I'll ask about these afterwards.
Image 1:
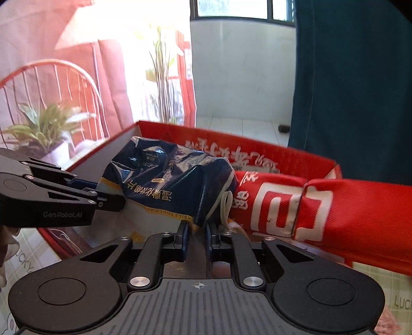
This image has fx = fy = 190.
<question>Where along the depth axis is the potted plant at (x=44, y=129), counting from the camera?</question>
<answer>0.368 meters</answer>
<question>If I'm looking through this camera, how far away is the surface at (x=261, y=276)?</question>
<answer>0.059 meters</answer>
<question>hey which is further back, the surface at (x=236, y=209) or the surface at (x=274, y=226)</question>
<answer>The surface at (x=236, y=209)</answer>
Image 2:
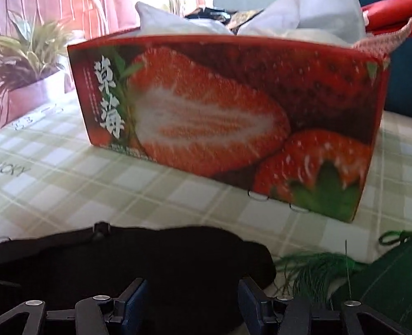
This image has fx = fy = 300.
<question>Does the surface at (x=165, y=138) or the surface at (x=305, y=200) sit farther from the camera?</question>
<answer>The surface at (x=165, y=138)</answer>
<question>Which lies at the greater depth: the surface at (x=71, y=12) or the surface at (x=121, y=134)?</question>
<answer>The surface at (x=71, y=12)</answer>
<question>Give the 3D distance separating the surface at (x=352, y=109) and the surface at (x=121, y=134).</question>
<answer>0.230 meters</answer>
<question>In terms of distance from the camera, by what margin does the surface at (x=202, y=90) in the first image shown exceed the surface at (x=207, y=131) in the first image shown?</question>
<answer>1.481 meters</answer>
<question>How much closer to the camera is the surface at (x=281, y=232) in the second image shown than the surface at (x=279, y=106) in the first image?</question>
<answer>1.403 meters</answer>
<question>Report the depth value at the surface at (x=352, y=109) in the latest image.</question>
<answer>0.177 meters</answer>
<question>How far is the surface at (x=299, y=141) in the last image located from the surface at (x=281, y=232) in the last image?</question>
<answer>0.067 meters</answer>
